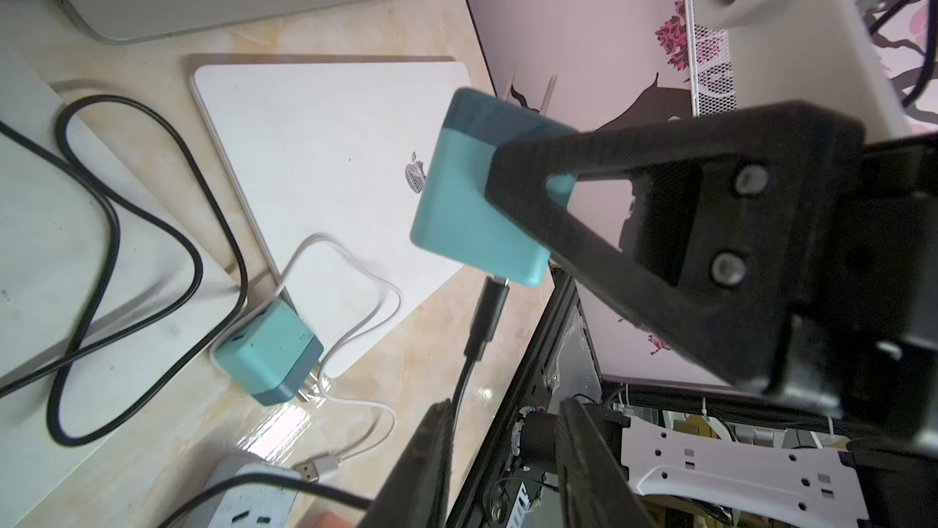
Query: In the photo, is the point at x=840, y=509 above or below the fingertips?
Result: below
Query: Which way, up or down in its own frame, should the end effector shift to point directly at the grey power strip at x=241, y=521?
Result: down
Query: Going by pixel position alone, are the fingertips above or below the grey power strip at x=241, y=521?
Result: above
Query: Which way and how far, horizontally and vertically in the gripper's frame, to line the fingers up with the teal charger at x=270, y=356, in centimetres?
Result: left: 13.8 cm, down: 7.4 cm
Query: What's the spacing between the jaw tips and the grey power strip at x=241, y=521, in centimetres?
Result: 20.1 cm
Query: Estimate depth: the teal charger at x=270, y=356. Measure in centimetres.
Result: 21.1 cm
